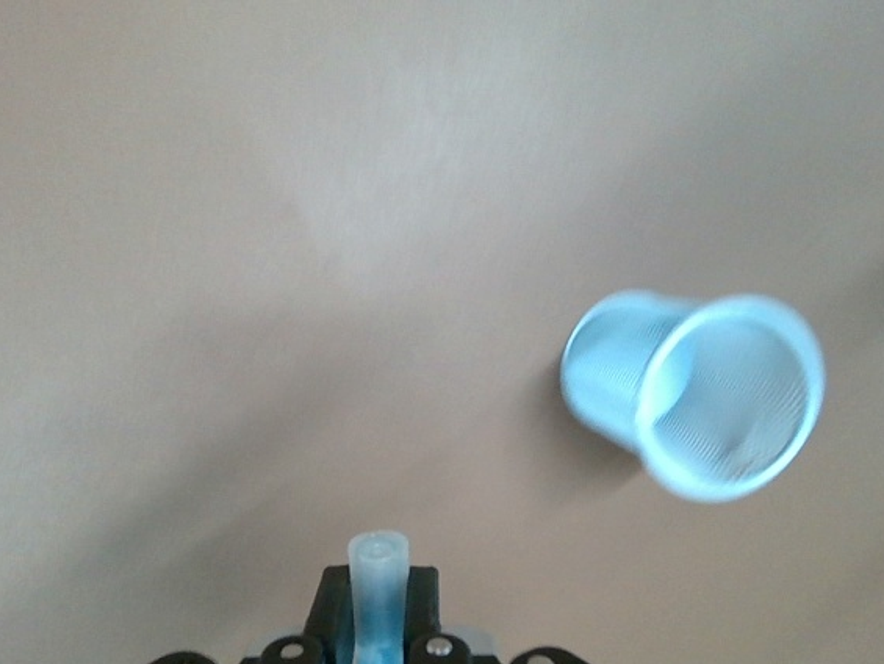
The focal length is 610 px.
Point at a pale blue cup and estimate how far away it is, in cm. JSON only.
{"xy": [706, 387], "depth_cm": 34.5}
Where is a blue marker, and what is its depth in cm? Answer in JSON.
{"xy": [379, 555], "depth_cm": 15.6}
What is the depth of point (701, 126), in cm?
34.3
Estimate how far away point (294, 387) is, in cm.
33.9
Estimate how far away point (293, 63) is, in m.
0.309
